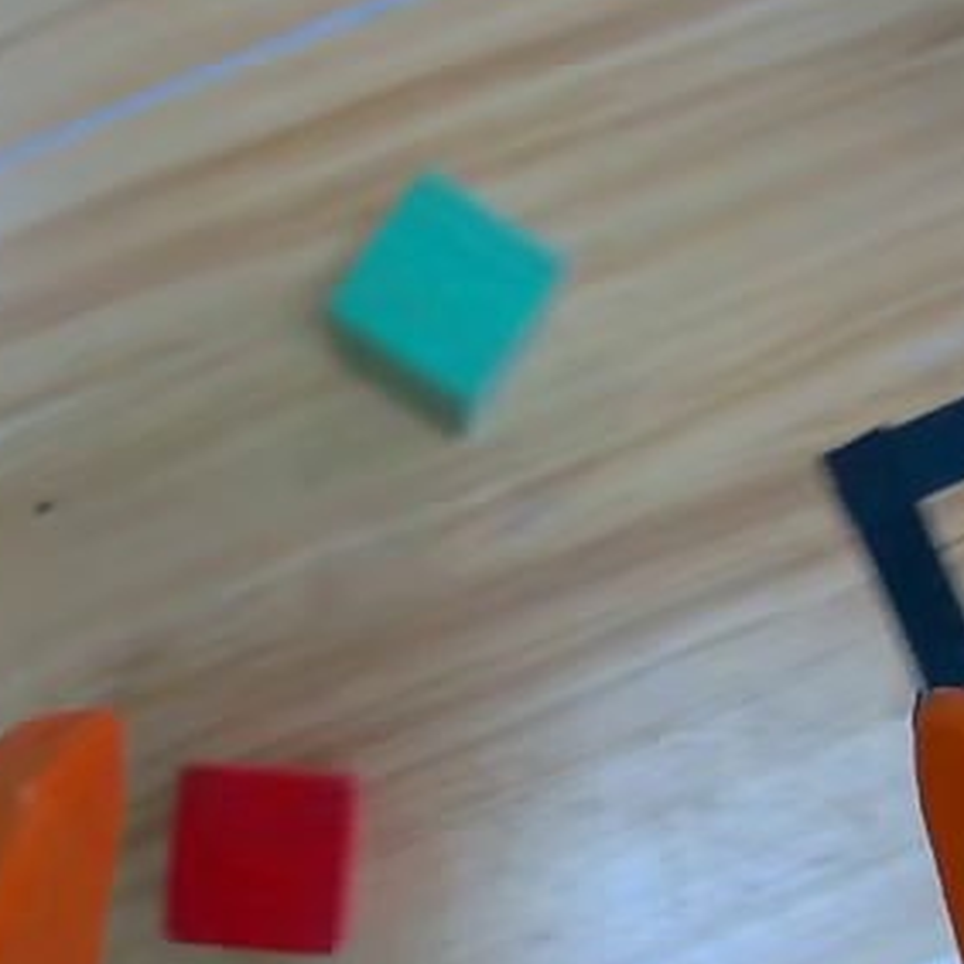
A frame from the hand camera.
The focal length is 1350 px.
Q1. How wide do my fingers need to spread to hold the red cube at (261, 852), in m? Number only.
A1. 0.042

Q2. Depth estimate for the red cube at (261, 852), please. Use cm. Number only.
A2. 30.8

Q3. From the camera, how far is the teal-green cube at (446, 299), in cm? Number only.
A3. 30.6

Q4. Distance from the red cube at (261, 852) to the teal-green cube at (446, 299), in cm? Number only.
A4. 13.3

